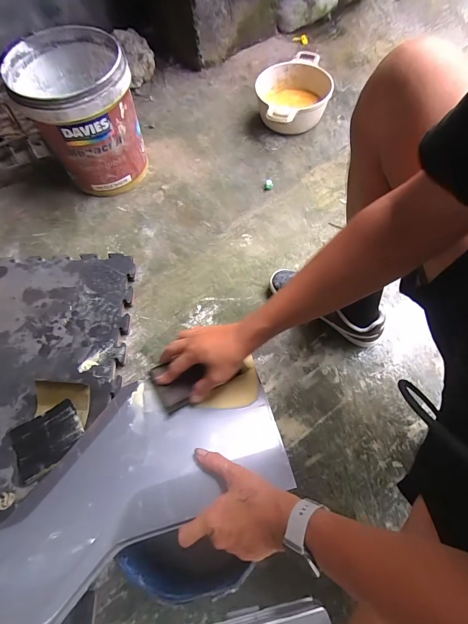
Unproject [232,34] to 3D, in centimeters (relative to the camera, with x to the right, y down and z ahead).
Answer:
(-0.7, -108.2, 126.6)

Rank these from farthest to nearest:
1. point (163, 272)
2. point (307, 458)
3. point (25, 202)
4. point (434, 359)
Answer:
point (25, 202)
point (163, 272)
point (434, 359)
point (307, 458)

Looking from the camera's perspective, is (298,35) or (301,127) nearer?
(301,127)

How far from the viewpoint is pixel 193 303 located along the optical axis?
835 millimetres

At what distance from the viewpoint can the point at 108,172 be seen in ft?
3.089

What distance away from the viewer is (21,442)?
2.196 ft

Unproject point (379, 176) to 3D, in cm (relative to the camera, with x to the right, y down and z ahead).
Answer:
(19.9, -18.4, 44.2)

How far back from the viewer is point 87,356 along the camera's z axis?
75.5 cm

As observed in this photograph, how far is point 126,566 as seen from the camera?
0.406 metres

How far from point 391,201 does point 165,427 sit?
406mm

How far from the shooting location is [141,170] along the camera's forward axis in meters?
1.025

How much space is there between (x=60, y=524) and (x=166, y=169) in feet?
3.294

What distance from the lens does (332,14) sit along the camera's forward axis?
141.7 centimetres

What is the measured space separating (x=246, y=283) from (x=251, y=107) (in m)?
0.760

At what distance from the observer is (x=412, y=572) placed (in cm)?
25.2

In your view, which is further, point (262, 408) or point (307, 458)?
point (307, 458)

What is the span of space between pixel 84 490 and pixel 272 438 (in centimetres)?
26.2

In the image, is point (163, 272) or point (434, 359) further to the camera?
point (163, 272)

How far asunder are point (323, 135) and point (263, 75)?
0.282 m

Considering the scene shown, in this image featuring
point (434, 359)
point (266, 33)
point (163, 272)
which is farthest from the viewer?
point (266, 33)

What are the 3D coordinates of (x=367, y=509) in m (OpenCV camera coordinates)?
(0.257, 0.381, 0.613)

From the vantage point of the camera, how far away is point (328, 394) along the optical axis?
0.717 metres

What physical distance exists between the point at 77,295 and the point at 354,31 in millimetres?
1584
